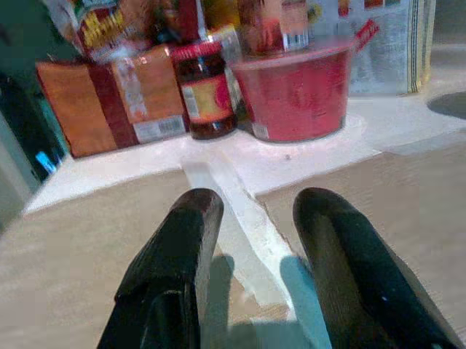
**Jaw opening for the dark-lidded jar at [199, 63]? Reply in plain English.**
Width-wise, the dark-lidded jar at [199, 63] comes in at 5.2 cm.

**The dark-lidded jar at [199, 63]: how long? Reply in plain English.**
Judging from the image, the dark-lidded jar at [199, 63] is about 10.5 cm long.

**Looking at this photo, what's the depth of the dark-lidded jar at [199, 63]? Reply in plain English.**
In this image, the depth of the dark-lidded jar at [199, 63] is roughly 32.6 cm.

